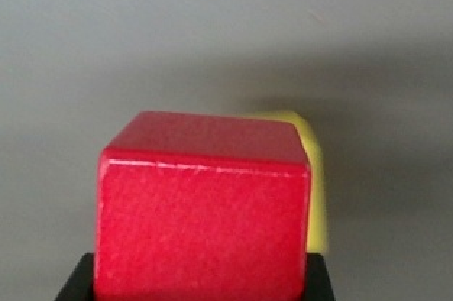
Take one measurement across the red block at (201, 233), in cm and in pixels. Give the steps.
Actual span ≈ 5.0 cm
Edges: (97, 228), (305, 239)
Span in pixels = sqrt((305 - 97)^2 + (239 - 228)^2) = 208 px
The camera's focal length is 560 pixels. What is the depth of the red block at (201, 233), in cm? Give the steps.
Distance = focal length * actual span / span in pixels = 560 * 5.0 / 208 = 13.5 cm
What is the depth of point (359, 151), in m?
0.276
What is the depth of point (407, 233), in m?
0.283
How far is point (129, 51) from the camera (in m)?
0.267
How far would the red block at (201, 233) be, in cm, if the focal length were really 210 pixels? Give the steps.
Distance = focal length * actual span / span in pixels = 210 * 5.0 / 208 = 5.0 cm
